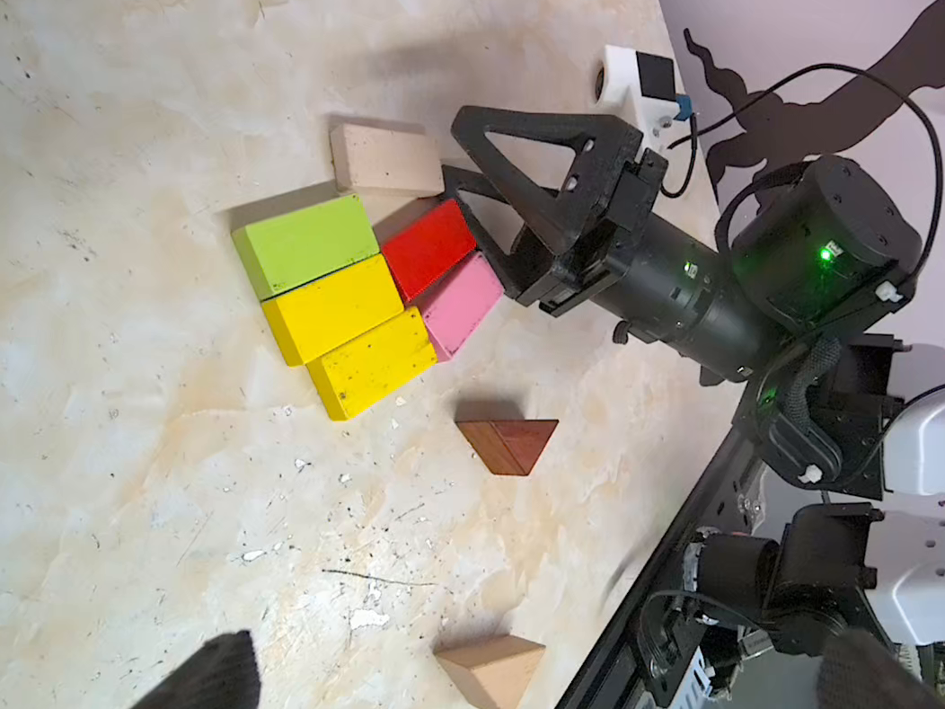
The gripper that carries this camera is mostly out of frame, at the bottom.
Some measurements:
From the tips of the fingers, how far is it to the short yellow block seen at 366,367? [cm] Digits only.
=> 20.8
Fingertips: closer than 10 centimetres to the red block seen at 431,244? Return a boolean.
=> false
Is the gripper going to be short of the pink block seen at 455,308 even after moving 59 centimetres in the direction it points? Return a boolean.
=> false
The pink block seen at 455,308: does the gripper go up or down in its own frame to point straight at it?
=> down
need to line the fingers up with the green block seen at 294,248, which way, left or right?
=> left
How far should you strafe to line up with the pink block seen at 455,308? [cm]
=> left by 4.1
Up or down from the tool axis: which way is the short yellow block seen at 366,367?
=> down
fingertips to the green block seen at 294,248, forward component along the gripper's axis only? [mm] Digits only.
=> 190
